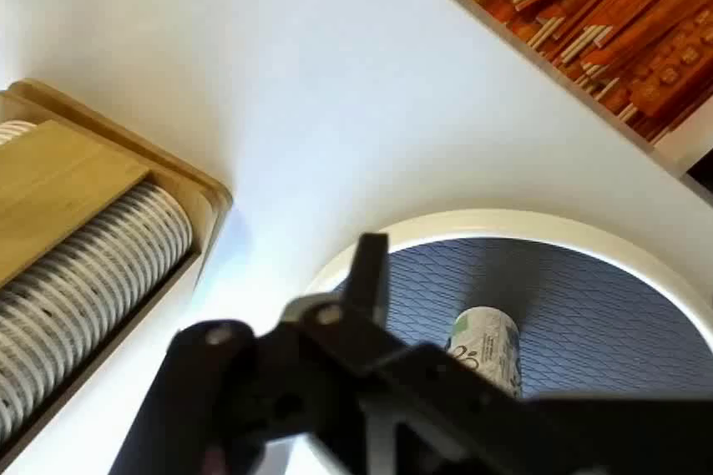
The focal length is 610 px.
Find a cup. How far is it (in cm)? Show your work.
Position in the image: (489, 342)
Edge pixels: (455, 318), (519, 362)
Apparent size = √((519 - 455)² + (362 - 318)²) = 78 px
Real size ≈ 7.0 cm
Distance = focal length · real size / apparent size = 610 · 7.0 / 78 = 54.7 cm
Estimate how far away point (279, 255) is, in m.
0.604
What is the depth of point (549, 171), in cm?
51.1
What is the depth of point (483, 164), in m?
0.518
